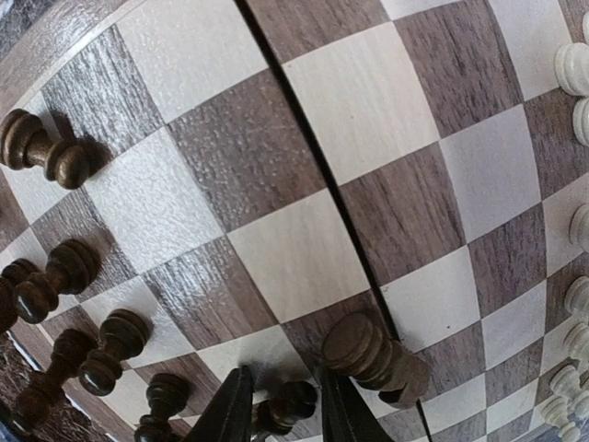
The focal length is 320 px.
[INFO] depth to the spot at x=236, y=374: 3.4 in.
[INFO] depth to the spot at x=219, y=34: 2.4 in.
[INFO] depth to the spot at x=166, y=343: 3.6 in.
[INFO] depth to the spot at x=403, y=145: 2.7 in.
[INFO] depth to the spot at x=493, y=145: 2.7 in.
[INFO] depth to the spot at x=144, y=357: 3.7 in.
